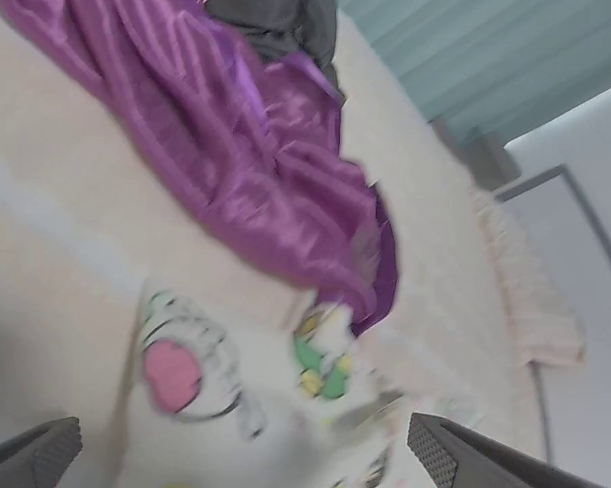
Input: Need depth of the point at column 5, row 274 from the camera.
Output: 8.7 cm
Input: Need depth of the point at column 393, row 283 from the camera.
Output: 24.3 cm
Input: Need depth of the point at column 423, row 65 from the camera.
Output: 144.1 cm
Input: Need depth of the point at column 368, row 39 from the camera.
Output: 135.2 cm
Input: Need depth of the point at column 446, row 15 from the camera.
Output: 126.1 cm
